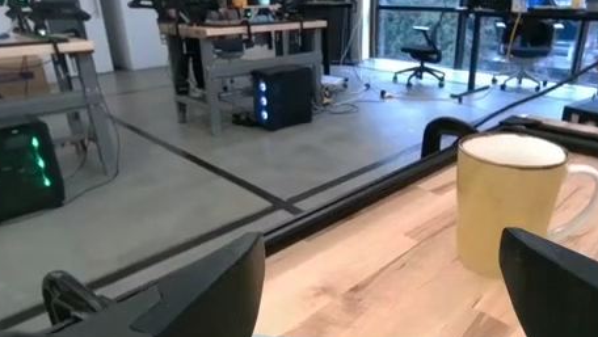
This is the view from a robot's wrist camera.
[INFO] shallower of the spot at pixel 238,154 and the white handle at 594,199: The white handle at 594,199
[INFO] the spot at pixel 441,276 camera depth: 0.40 meters
[INFO] deeper object, the spot at pixel 357,172 vs the spot at pixel 300,12: The spot at pixel 300,12
[INFO] the spot at pixel 268,237 camera depth: 0.45 meters
[INFO] less depth (the spot at pixel 240,121 vs the spot at pixel 42,50): The spot at pixel 42,50
